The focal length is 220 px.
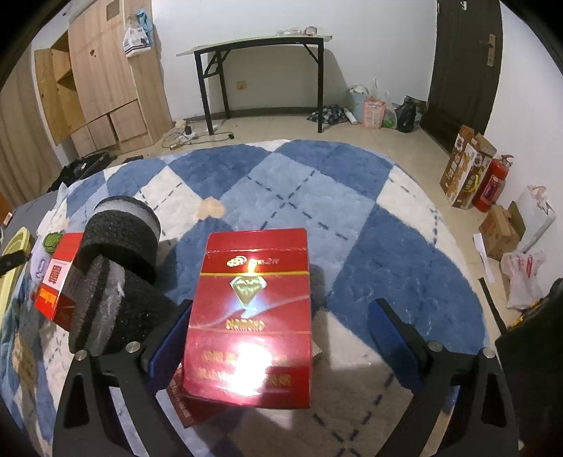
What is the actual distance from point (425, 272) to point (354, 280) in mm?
65

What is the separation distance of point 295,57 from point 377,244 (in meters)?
1.859

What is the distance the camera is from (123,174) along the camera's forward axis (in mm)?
305

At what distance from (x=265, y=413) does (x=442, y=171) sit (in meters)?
1.630

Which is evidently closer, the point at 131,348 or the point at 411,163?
the point at 131,348

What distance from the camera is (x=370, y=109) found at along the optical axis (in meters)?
1.399

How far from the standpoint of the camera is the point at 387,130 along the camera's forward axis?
1514 mm

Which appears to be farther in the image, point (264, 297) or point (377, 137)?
point (377, 137)

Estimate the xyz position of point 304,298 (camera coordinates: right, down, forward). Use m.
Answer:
(0.010, 0.026, 0.100)

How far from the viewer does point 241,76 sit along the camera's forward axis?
143.6cm

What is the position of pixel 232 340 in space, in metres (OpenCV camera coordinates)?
(-0.022, 0.043, 0.088)

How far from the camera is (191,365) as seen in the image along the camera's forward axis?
0.081m

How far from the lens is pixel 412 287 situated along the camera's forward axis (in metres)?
0.152

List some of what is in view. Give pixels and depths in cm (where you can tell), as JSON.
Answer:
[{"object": "fire extinguisher", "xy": [491, 183]}, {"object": "blue-and-white checked rug", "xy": [317, 197], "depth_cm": 22.2}, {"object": "shiny red box marked DIAMOND", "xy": [250, 316], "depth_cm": 9.5}, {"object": "red-and-white box", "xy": [58, 281]}]

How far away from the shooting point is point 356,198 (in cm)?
21.6

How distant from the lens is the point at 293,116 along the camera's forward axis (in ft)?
5.418

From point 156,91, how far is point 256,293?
2.143 metres

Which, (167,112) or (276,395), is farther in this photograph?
(167,112)
